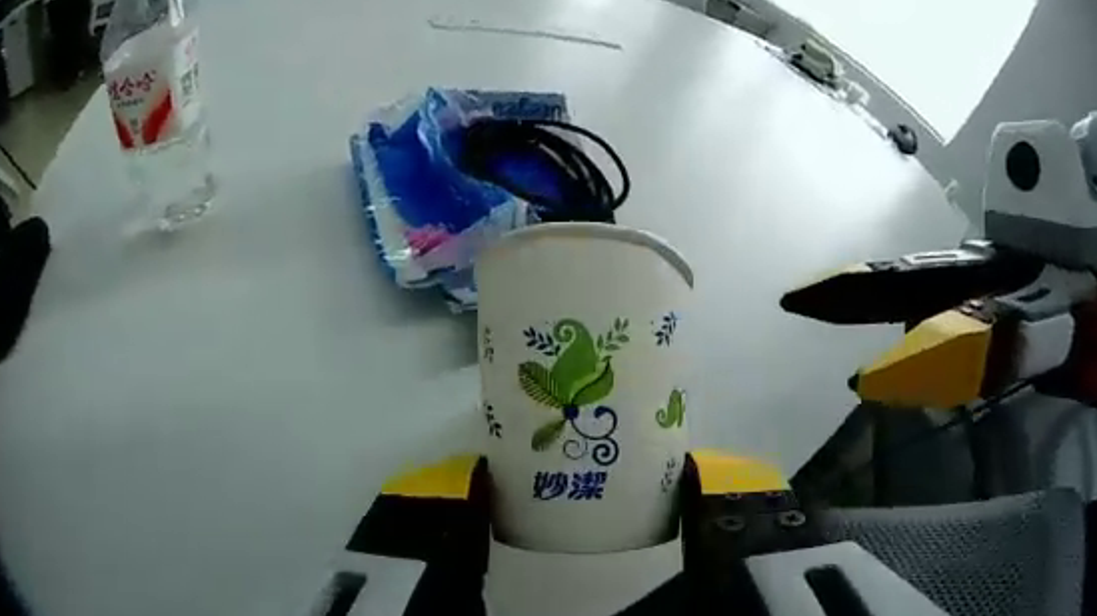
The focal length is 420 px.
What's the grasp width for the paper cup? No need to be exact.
My estimate is 51 millimeters.
